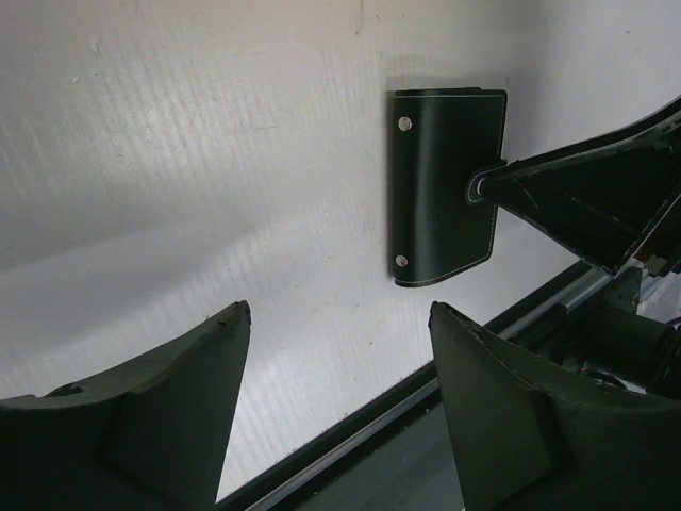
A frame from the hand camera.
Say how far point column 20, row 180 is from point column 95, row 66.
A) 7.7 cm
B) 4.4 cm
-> B
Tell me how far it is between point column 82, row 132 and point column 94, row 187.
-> 1.9 cm
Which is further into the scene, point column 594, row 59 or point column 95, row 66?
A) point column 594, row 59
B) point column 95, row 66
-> A
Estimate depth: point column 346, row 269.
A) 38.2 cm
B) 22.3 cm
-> B
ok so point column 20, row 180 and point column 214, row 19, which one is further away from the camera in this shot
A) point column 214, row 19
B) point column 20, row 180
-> A
